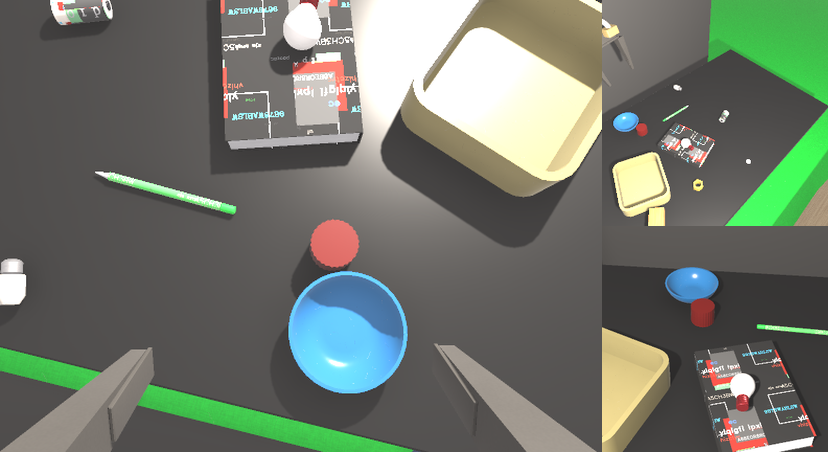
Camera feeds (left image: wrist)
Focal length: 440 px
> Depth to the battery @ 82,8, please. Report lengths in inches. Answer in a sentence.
The z-distance from the camera to the battery @ 82,8 is 16.8 in.
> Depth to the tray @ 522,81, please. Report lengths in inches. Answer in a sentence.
The z-distance from the camera to the tray @ 522,81 is 17.0 in.
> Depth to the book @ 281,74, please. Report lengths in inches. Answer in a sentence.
The z-distance from the camera to the book @ 281,74 is 16.0 in.
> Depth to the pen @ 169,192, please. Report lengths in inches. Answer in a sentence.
The z-distance from the camera to the pen @ 169,192 is 15.9 in.
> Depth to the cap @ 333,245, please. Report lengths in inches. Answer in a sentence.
The z-distance from the camera to the cap @ 333,245 is 14.6 in.
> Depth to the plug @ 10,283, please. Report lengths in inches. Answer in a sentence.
The z-distance from the camera to the plug @ 10,283 is 14.7 in.
